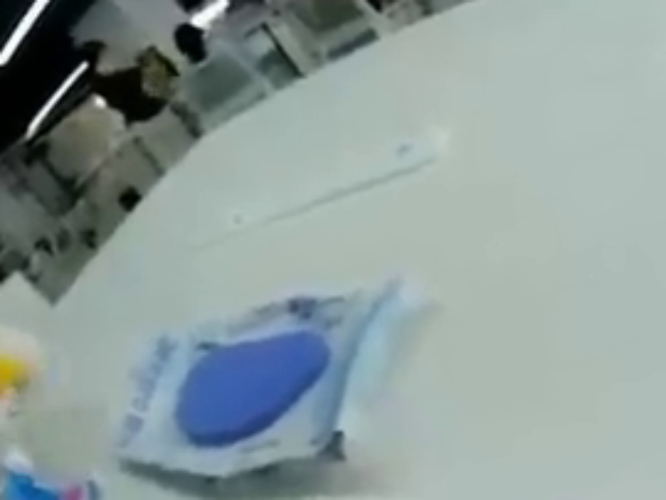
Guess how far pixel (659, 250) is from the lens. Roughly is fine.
0.20 m

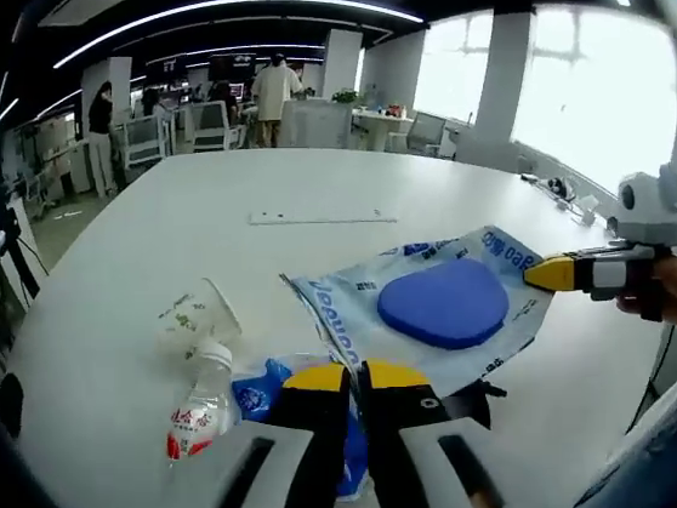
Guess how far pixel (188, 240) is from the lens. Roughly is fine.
0.39 m

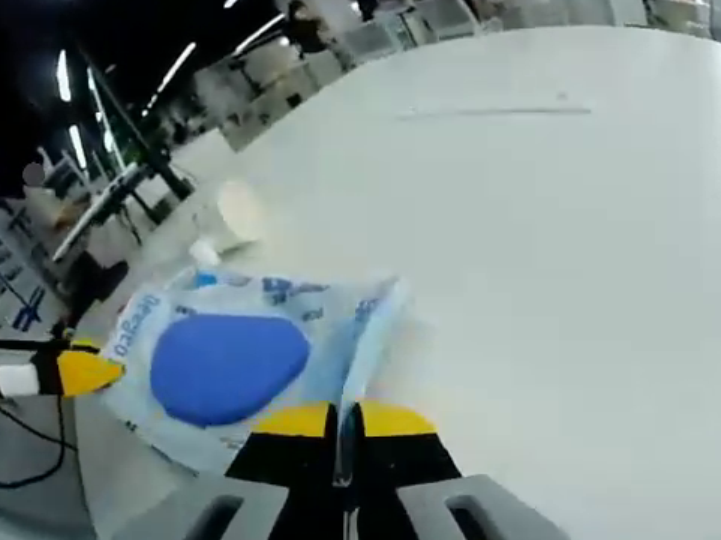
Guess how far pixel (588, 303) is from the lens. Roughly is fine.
0.13 m

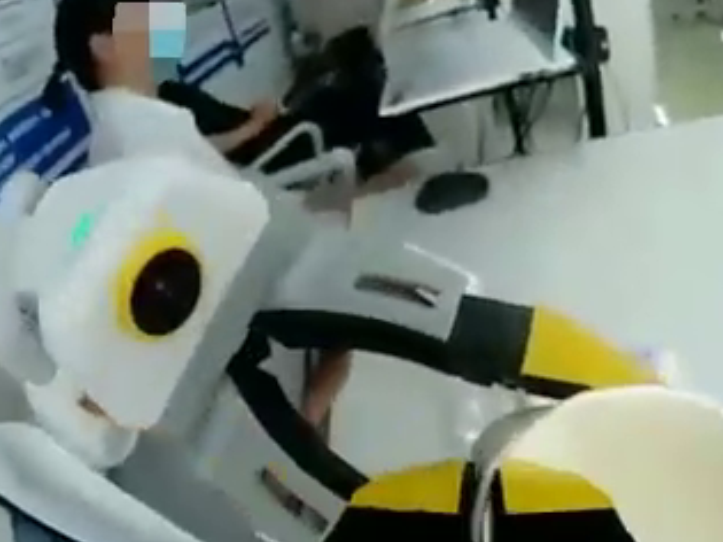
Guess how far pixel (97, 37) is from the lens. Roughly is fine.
0.68 m

